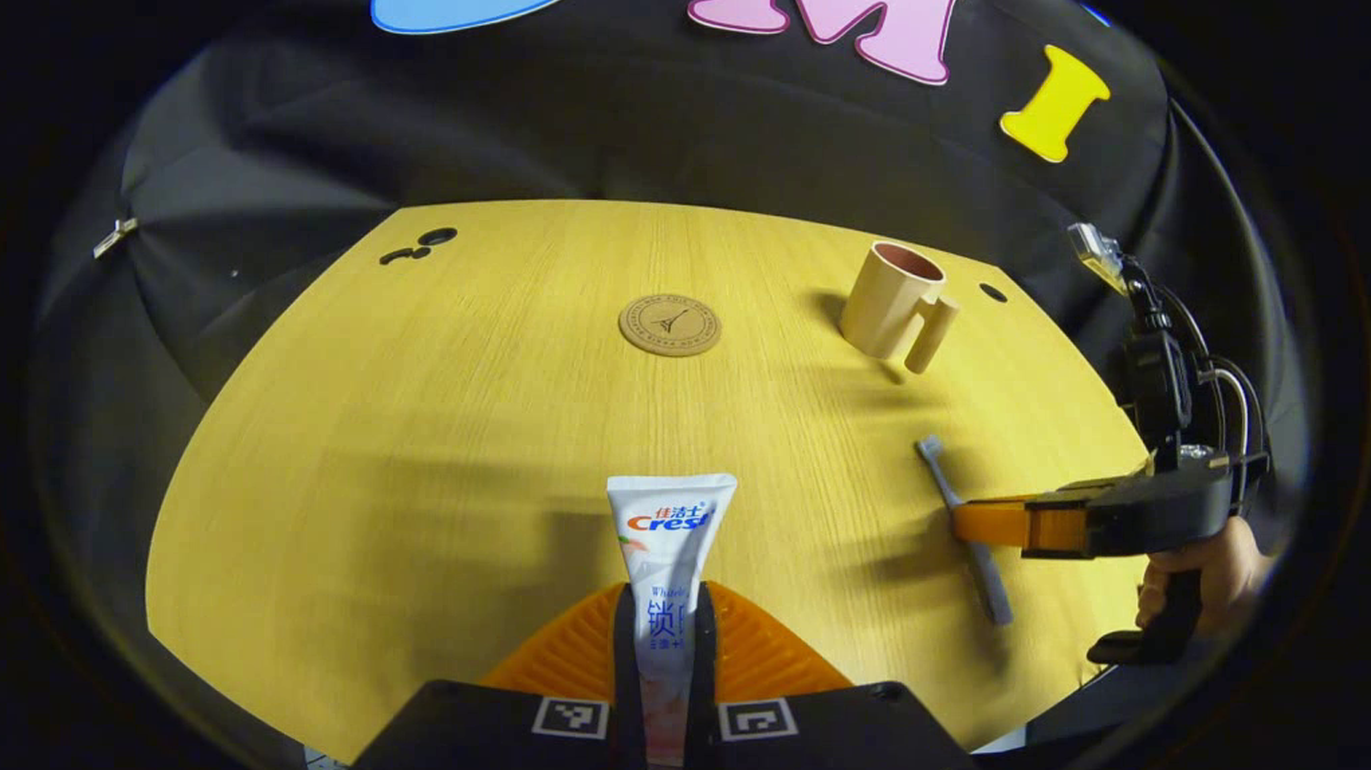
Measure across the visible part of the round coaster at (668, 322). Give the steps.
True span ~ 9.1 cm
Opposite edges: (620, 325), (719, 325)
Span in pixels = 719 - 620 = 99 px
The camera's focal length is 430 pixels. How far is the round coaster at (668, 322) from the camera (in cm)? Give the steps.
Depth = focal length * true span / span in pixels = 430 * 9.1 / 99 = 39.5 cm
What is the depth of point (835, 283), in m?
0.472
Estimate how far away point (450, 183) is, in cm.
47.6
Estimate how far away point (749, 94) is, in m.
0.395
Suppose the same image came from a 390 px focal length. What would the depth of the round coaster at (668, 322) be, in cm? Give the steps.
Depth = focal length * true span / span in pixels = 390 * 9.1 / 99 = 35.8 cm
